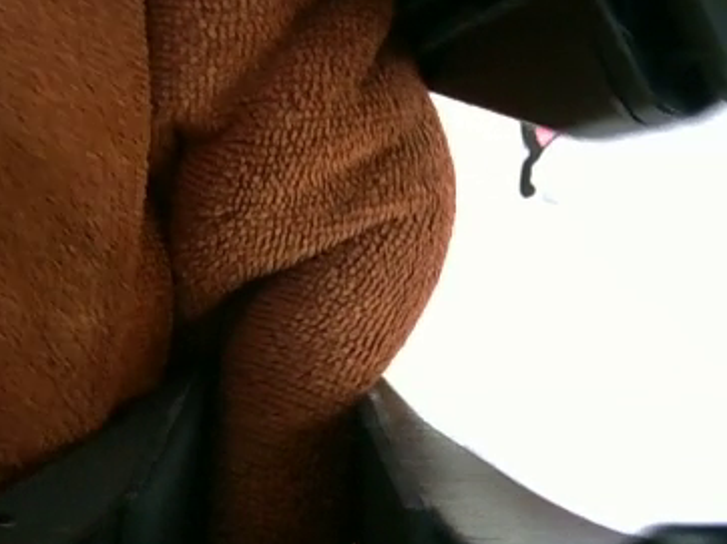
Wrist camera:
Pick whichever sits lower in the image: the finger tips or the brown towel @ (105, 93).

The finger tips

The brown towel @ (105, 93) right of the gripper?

No

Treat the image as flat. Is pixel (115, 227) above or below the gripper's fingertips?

Above

